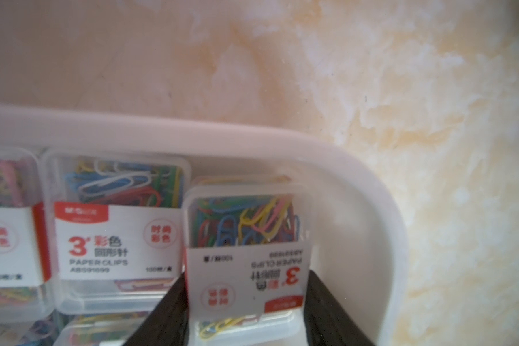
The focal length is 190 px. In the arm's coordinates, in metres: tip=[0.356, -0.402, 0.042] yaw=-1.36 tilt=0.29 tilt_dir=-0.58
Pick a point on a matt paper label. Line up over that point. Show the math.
Matt paper label: at (246, 270)
Spot straight below the gripper: (247, 281)
Offset right in the image ≈ -0.004 m
Offset up in the image ≈ 0.019 m
Image right, in the arm's axes = (cos(yaw), sin(yaw)) = (cos(-1.36), sin(-1.36)) = (0.209, -0.978)
Image up, in the arm's axes = (-sin(yaw), cos(yaw)) = (0.978, 0.209)
Move = offset right · image right + offset up · image up = -0.004 · (0.209, -0.978) + 0.019 · (0.978, 0.209) = (0.018, 0.008) m
Goal = tip + move = (0.356, -0.402) + (0.018, 0.008) = (0.374, -0.394) m
Distance to move = √(0.018² + 0.008²) = 0.01970 m
Already lined up (within 0.02 m)? 0.01970 < 0.02, so yes
